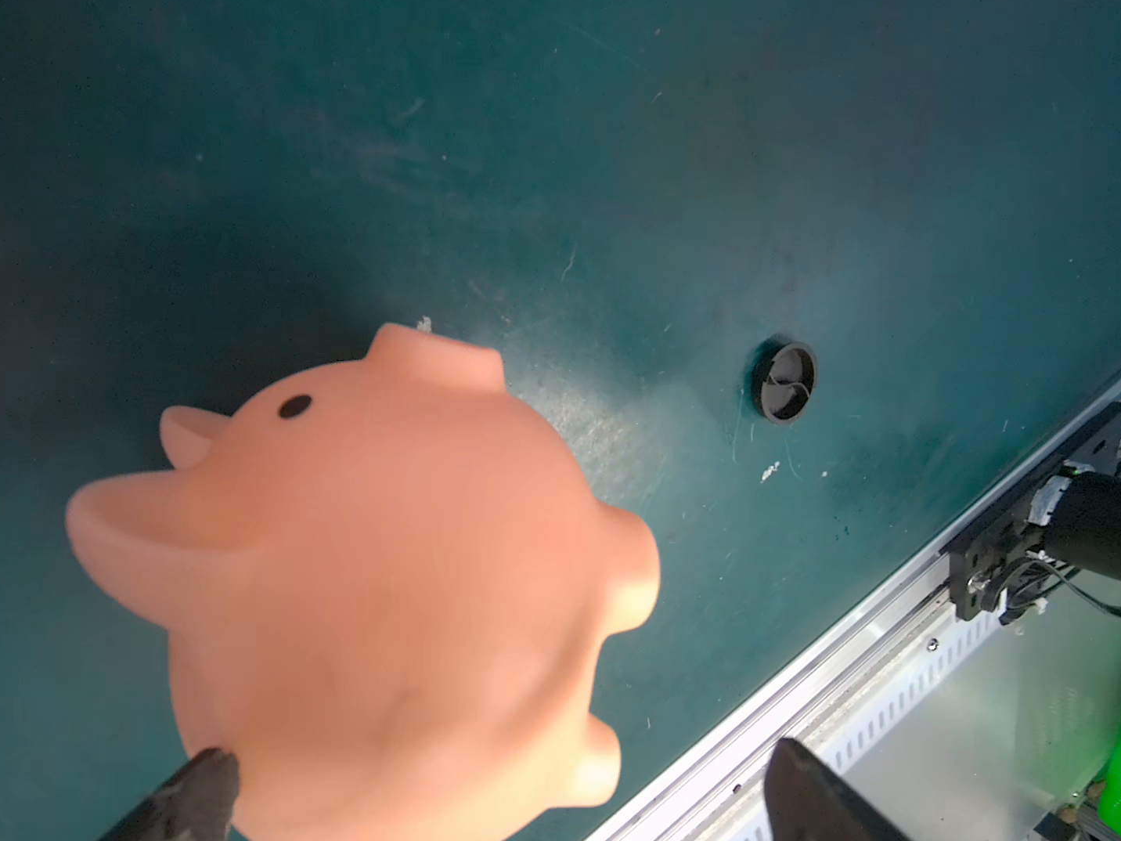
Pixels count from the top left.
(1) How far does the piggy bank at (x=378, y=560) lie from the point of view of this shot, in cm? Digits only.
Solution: 9.3
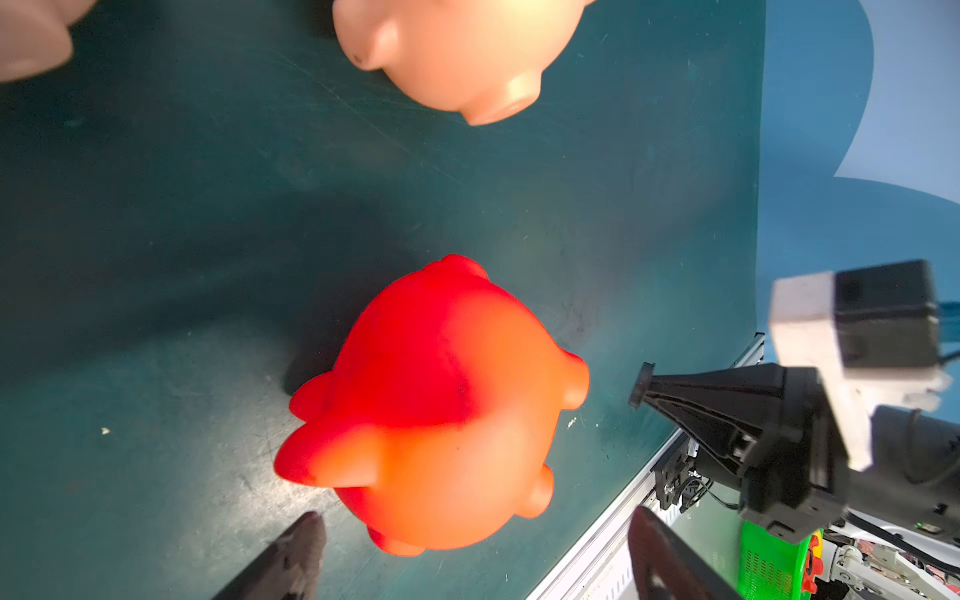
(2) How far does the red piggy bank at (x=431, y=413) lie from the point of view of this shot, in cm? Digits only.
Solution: 10.8
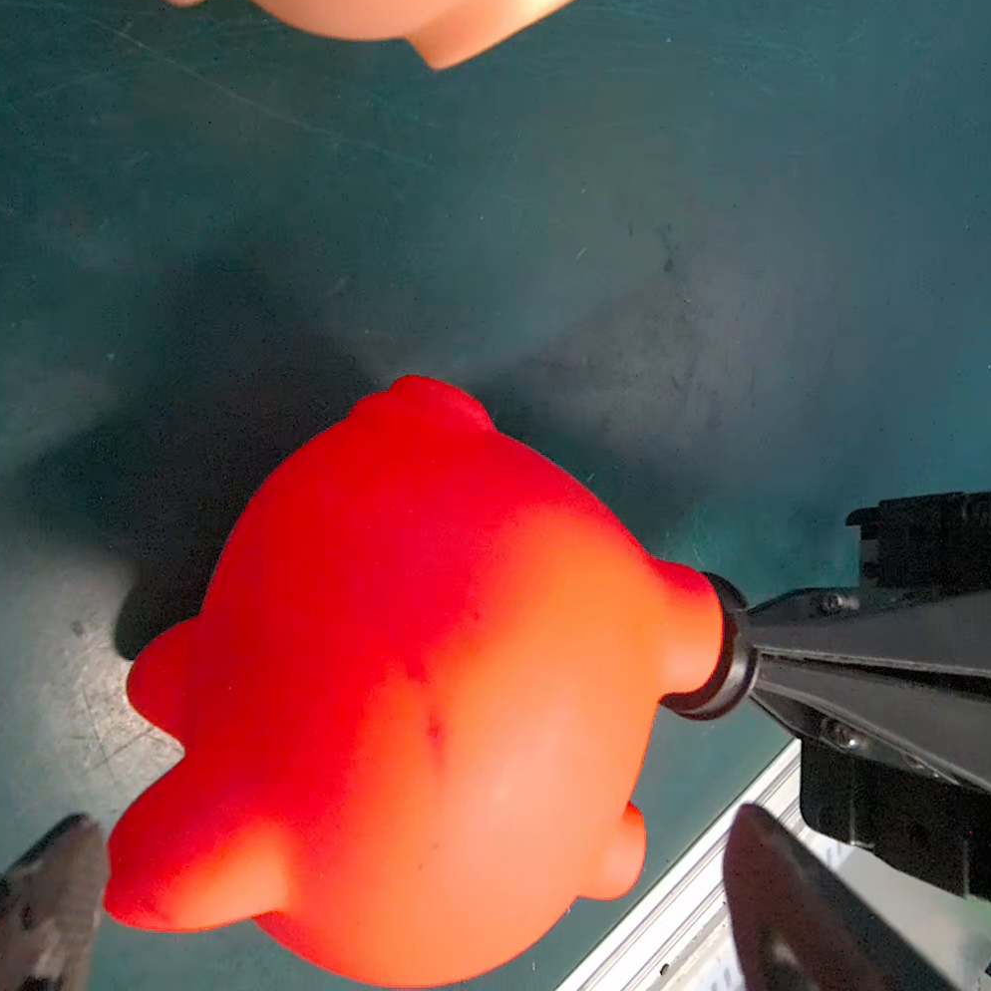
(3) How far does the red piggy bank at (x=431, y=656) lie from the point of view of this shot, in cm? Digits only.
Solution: 11.5
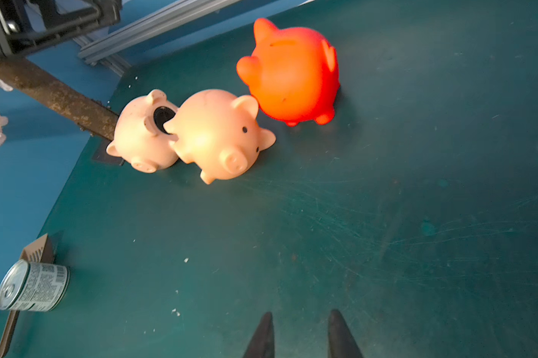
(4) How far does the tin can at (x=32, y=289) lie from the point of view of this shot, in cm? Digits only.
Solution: 42.4
